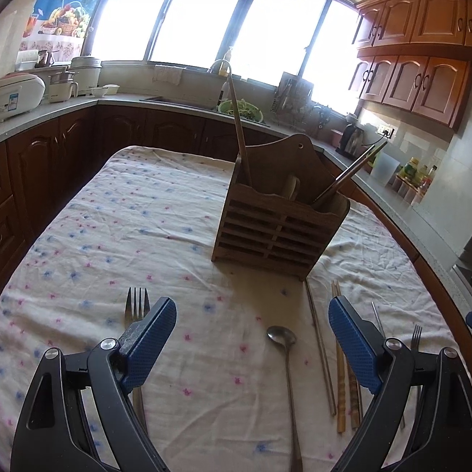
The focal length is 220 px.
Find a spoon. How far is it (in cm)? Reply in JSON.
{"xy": [280, 335], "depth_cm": 23.6}
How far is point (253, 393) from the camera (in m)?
0.174
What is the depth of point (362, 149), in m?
1.340
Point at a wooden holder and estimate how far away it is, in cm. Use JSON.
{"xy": [265, 230], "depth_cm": 27.1}
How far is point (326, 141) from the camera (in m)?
1.567
